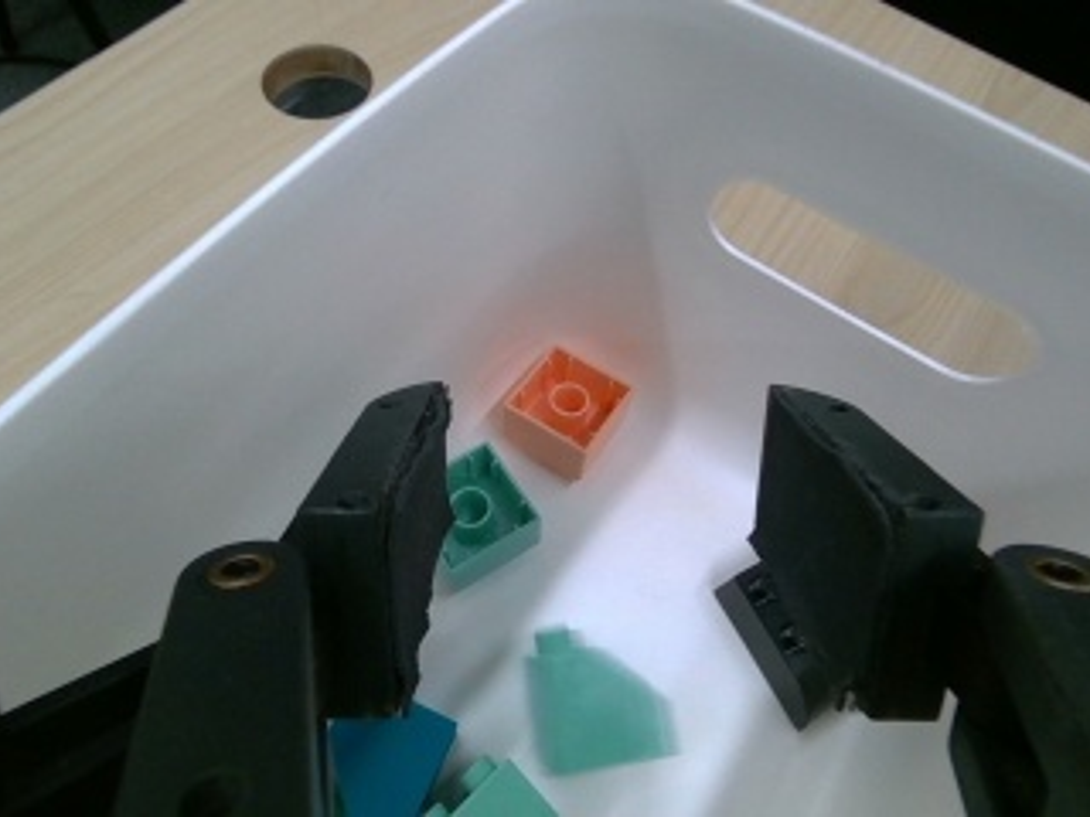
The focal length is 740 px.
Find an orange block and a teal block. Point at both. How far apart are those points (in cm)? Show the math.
Orange block: at (567, 399), depth ≈ 24.6 cm
Teal block: at (597, 709), depth ≈ 22.1 cm
Gap in the image plane ≈ 9.3 cm
Depth gap = 24.6 - 22.1 = 2.5 cm
Total distance = √(gap in the image plane² + depth gap²) = √(9.3² + 2.5²) = 9.6 cm
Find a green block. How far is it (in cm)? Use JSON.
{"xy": [499, 784], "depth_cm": 18.1}
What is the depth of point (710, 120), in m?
0.171
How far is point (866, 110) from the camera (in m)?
0.151
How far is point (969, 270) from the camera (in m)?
0.164
